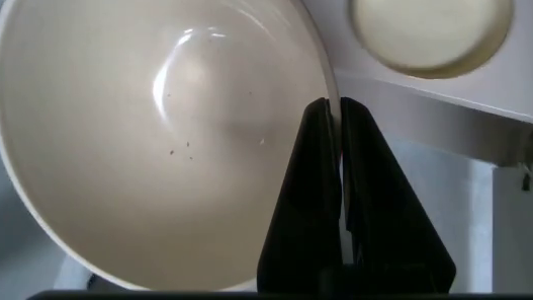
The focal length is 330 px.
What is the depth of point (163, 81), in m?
0.185
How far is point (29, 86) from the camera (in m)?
0.157
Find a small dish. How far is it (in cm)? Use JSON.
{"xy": [432, 4], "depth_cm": 33.8}
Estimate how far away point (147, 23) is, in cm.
17.2
